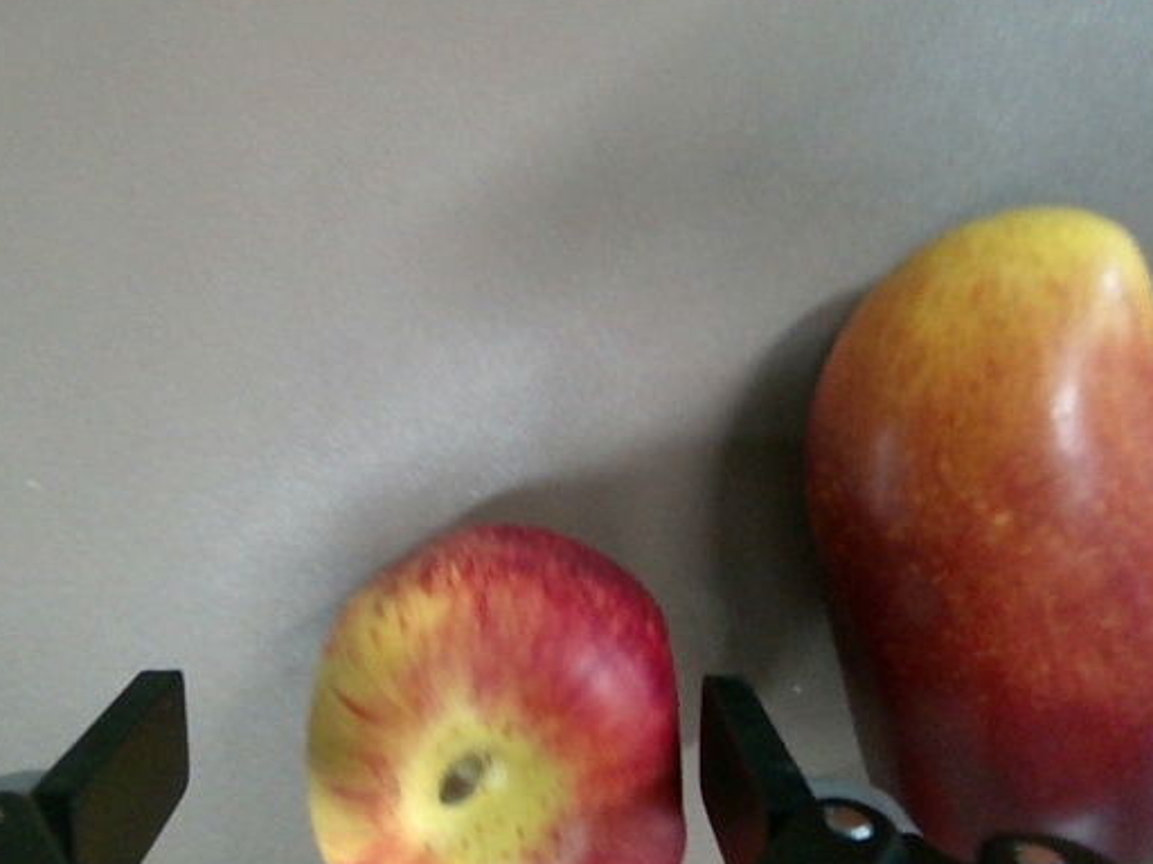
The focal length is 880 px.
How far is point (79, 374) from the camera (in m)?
0.211
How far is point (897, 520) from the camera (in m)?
0.142
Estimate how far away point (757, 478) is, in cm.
18.9
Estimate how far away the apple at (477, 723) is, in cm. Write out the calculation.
Real size ~ 6.1 cm
Edges: (309, 723), (676, 723)
Apparent size = 676 - 309 = 367 px
Depth = focal length * real size / apparent size = 880 * 6.1 / 367 = 14.6 cm
